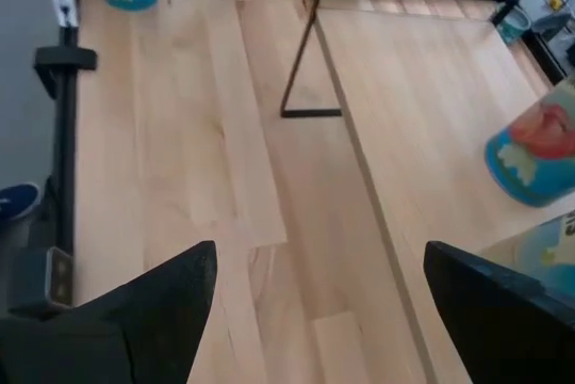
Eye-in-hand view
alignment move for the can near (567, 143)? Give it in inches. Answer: 6.2 inches to the right; 0.4 inches up
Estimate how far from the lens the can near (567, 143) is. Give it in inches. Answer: 8.3 inches
